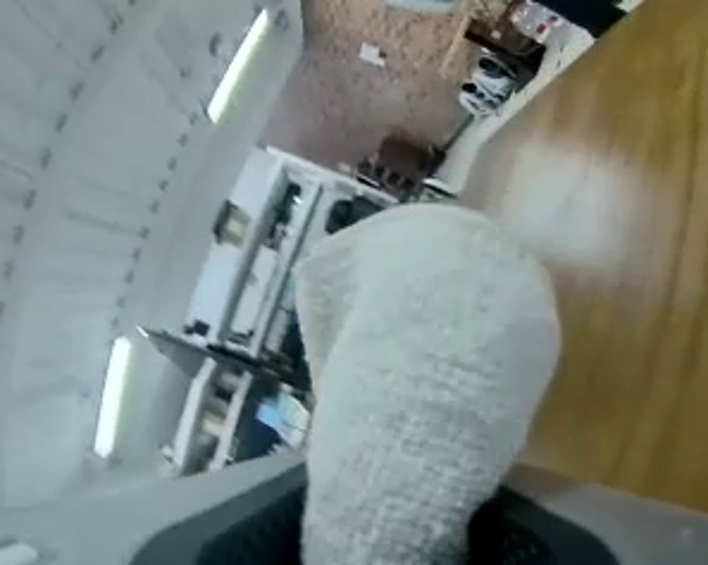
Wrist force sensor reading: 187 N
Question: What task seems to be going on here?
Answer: The gripper seems to be handling a pale, textured fabric item beside a wooden surface.

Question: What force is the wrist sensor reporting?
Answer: The wrist sensor is reporting 187 N.

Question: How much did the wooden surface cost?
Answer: The photo can't show its price.

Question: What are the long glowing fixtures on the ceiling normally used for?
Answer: They are normally used to light up the room.

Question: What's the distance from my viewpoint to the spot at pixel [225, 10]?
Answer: about 292.0 cm

